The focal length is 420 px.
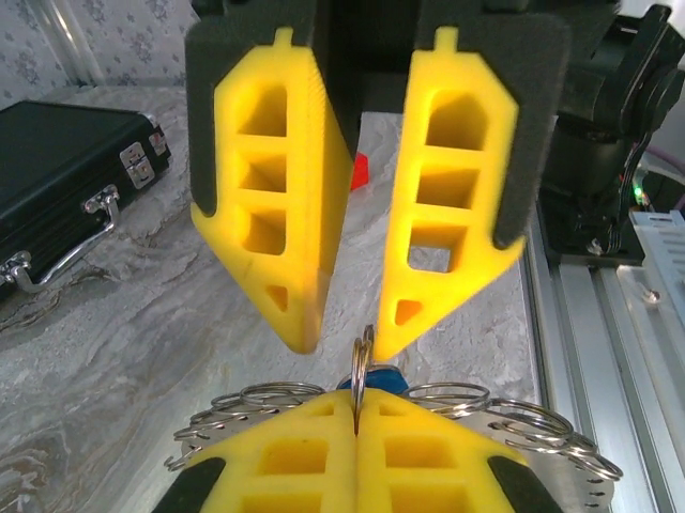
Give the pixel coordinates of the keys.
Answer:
[377,378]

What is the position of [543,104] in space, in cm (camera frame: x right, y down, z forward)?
(3.4, -2.6, 7.1)

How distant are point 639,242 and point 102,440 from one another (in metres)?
0.41

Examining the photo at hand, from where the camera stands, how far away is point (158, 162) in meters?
0.44

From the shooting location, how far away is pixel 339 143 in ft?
0.34

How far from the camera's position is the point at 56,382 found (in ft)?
0.93

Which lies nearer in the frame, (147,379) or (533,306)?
(147,379)

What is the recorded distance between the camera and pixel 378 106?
0.13 meters

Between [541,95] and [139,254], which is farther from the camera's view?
[139,254]

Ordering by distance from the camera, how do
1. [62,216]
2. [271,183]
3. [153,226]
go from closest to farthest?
[271,183], [62,216], [153,226]

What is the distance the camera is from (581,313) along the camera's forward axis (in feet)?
0.96

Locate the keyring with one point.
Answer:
(363, 358)

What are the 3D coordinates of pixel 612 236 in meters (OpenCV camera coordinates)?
(0.207, -0.016, 0.325)

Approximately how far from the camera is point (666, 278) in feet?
1.01

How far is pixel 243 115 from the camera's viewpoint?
83 mm

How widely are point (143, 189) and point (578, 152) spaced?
0.41m

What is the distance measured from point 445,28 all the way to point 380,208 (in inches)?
12.66

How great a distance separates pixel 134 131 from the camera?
0.40m

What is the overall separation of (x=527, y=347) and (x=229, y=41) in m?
0.26

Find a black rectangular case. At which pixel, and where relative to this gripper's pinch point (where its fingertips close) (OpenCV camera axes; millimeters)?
[54, 172], offset (-250, -107, 259)
